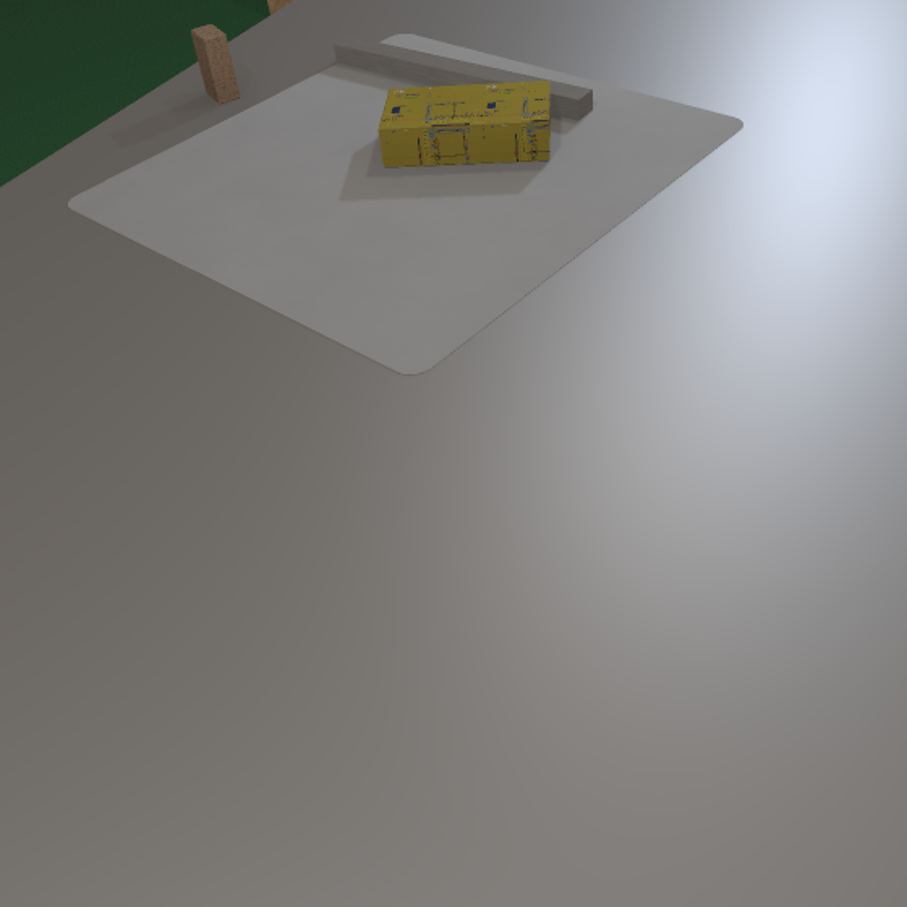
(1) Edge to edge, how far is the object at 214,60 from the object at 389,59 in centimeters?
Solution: 8.8
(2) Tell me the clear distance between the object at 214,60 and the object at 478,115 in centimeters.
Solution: 14.3
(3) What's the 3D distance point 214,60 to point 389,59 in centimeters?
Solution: 13.3
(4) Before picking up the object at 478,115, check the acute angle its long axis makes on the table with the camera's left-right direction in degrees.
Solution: 4
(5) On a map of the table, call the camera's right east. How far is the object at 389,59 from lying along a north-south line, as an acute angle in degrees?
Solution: 49
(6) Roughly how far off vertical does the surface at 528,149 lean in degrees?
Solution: 0
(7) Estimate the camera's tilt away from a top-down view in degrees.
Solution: 47
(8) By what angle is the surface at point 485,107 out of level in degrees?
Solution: 0
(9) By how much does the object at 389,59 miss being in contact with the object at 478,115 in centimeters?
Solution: 0.8
